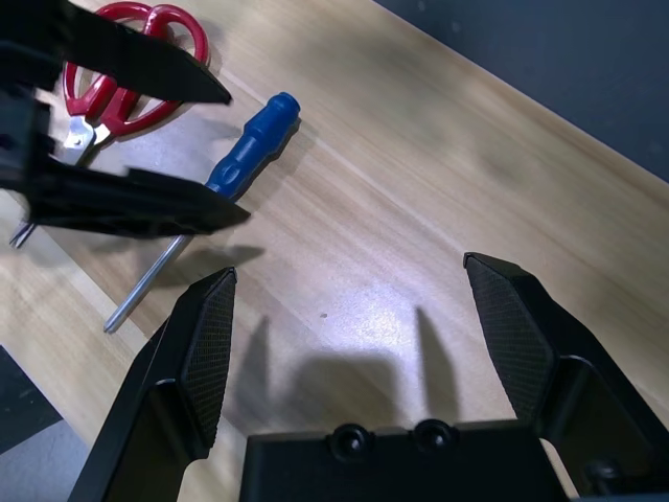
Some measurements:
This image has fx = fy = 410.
Q1. How far does point (73, 387) lie from the point of view of this shot, in mm? Digits only.
A1. 210

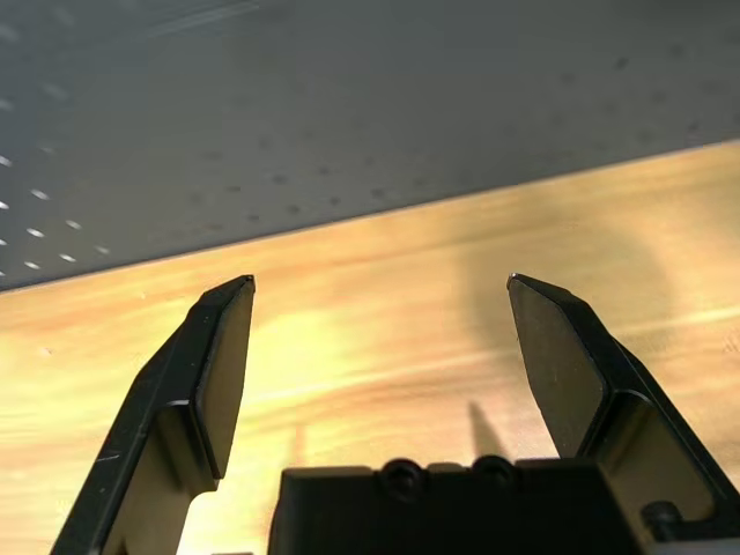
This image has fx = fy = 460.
Q2. How far does point (661, 479) lie from the point of view of this shot, in mm? Digits only.
A2. 76

